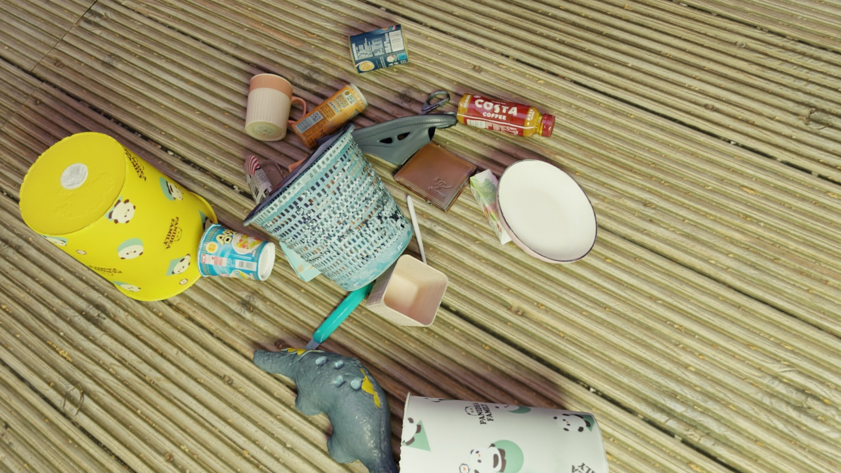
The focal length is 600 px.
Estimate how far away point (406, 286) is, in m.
0.921
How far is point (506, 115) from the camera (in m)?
1.076
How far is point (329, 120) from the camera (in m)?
1.141
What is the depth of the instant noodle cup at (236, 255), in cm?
106.8
